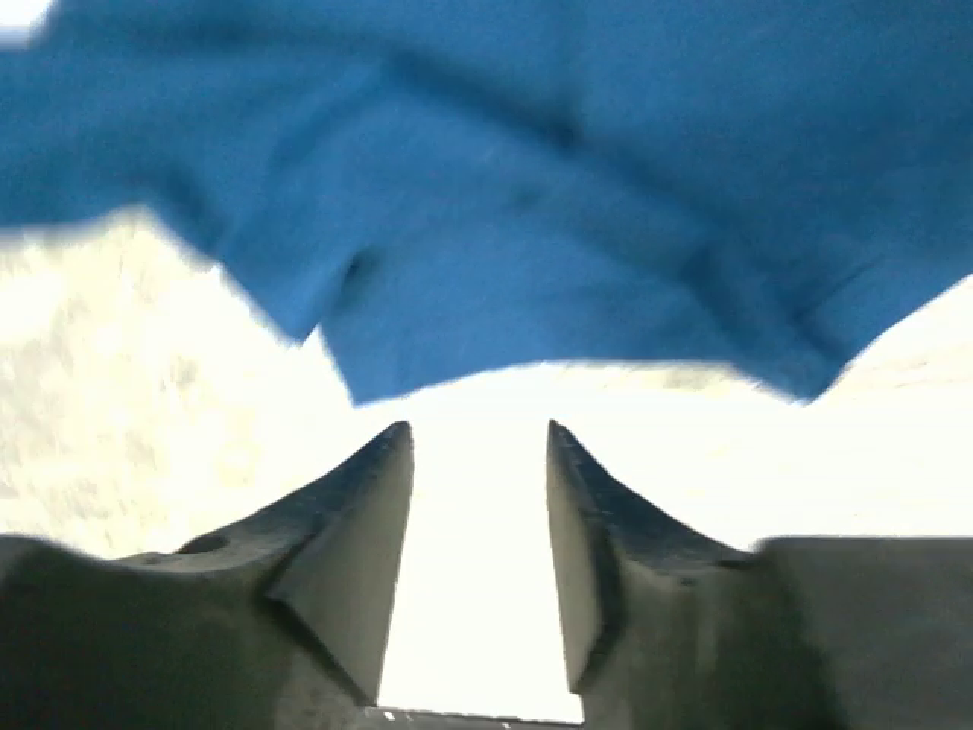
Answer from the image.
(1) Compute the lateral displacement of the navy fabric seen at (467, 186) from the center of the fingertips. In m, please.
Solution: Maybe 0.005 meters left.
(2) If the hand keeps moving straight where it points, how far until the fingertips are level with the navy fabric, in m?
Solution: The navy fabric is 0.084 meters ahead.
